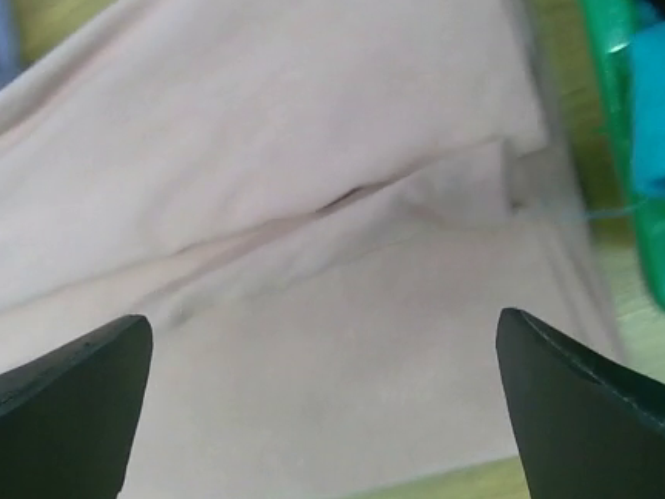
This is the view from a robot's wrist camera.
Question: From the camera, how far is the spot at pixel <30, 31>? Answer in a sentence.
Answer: The spot at pixel <30, 31> sits 26.6 cm from the camera.

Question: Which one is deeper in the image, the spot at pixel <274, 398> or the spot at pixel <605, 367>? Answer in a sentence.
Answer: Of the pair the spot at pixel <605, 367> and the spot at pixel <274, 398>, the one farther out is the spot at pixel <274, 398>.

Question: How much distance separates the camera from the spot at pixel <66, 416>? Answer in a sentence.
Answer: From the lens, the spot at pixel <66, 416> is about 10.5 cm away.

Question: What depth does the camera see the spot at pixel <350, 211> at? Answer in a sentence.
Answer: From the lens, the spot at pixel <350, 211> is about 24.6 cm away.

